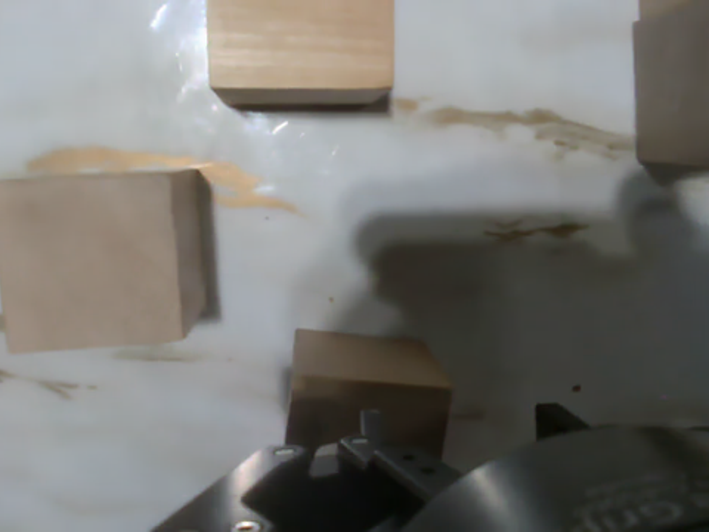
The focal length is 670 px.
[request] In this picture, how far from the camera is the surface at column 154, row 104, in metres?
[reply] Approximately 0.271 metres
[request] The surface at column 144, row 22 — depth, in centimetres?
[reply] Approximately 26.6 centimetres
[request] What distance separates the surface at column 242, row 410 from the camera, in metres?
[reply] Approximately 0.296 metres
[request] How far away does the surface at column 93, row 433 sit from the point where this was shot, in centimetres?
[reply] Approximately 29.1 centimetres
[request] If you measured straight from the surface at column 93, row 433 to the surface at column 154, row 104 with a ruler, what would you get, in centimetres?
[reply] Approximately 14.4 centimetres
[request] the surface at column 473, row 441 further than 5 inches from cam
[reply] Yes
